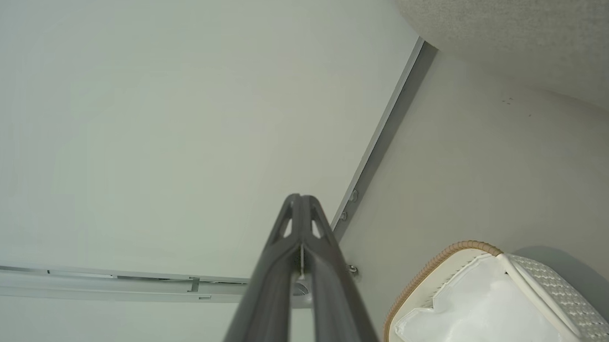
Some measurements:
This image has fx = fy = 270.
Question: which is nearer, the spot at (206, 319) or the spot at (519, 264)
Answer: the spot at (519, 264)

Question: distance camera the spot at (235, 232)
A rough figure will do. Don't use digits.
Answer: eighty-five centimetres

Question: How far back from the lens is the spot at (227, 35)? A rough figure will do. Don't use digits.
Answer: fifty-eight centimetres

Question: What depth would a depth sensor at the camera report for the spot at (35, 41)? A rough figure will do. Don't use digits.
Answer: forty-nine centimetres

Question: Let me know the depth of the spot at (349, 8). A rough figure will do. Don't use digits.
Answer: sixty centimetres

